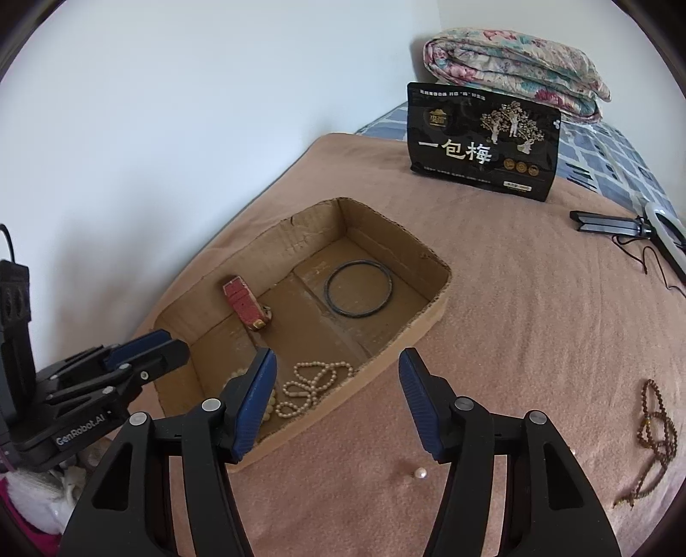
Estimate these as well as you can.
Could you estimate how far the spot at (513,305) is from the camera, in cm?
About 22.2 cm.
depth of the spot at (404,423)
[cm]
Maybe 18.6 cm.
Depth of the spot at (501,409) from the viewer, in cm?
Roughly 16.9 cm from the viewpoint.
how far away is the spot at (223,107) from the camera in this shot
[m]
Somewhere near 0.326 m.
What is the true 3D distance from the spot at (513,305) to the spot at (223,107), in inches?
approx 19.1 in
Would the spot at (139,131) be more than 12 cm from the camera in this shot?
Yes.
